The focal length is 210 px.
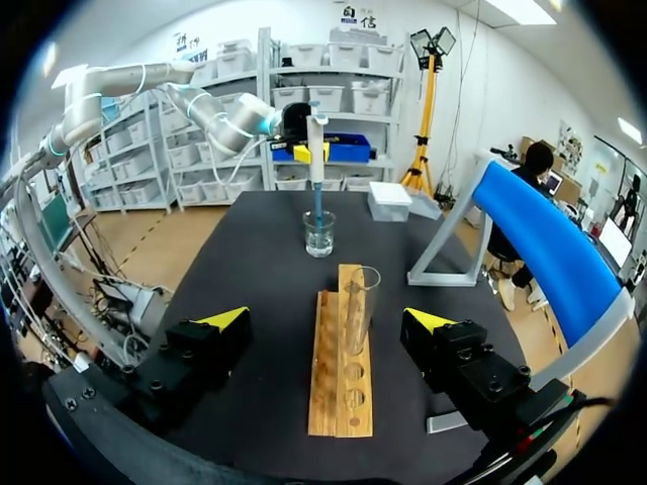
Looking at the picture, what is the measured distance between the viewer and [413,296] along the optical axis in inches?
14.54

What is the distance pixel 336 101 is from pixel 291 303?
166.7 centimetres

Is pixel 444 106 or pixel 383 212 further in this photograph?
pixel 444 106

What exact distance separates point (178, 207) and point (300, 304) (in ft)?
8.571

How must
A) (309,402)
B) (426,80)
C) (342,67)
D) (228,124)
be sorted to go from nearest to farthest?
(309,402) → (228,124) → (342,67) → (426,80)

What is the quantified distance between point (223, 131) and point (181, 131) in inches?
69.54

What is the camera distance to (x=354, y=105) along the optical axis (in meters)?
1.526

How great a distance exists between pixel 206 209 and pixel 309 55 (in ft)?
6.242

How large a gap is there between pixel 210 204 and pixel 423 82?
8.688 ft

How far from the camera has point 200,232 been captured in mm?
1789

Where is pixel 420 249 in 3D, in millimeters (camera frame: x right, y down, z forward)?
(224, 32, 484)

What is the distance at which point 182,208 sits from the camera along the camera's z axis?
2.082 meters

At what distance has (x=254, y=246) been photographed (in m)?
0.485

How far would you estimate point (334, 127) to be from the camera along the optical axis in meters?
2.100

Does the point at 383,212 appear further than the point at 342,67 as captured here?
No

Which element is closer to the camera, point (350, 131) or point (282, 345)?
point (282, 345)

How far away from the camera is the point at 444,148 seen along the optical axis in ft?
6.891

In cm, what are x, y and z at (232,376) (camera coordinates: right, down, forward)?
(-14.0, 20.6, 23.9)

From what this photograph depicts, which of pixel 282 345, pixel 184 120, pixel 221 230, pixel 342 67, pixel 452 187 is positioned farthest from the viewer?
pixel 452 187

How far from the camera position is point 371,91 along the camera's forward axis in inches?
54.40

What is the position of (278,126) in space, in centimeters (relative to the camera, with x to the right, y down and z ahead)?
(-11.8, -26.2, 45.7)

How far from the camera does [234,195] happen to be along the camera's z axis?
1950 millimetres

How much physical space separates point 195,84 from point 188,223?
4.711ft
